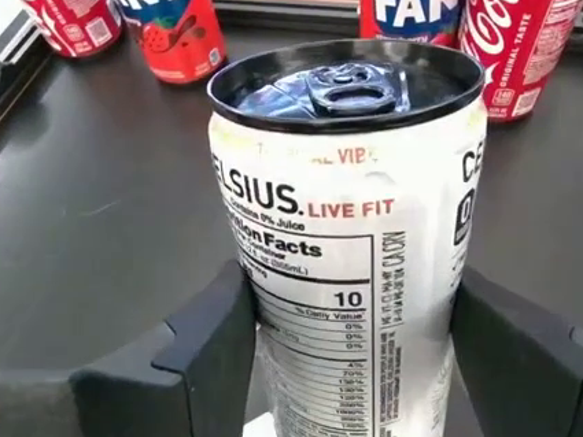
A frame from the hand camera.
Once the image is turned upside down by a half-turn rotation, is the dark-topped can @ [346, 132] on the right or left of the red soda can @ [76, 11]?

left

Numbering them 1 and 2 from the right in this photo, which gets number 1, the red soda can @ [76, 11] or the dark-topped can @ [346, 132]?

the dark-topped can

Would the red soda can @ [76, 11] need a longer hook than the dark-topped can @ [346, 132] to pull it in to the camera?

yes

